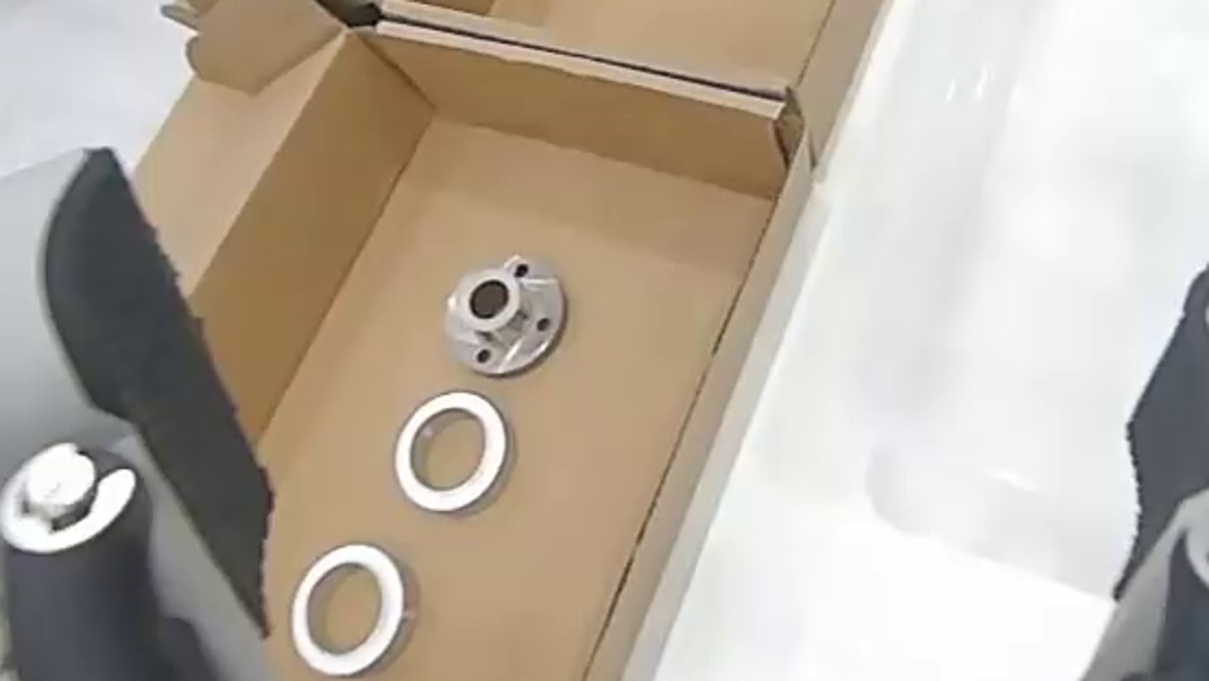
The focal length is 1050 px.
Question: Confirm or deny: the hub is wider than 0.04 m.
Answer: Yes

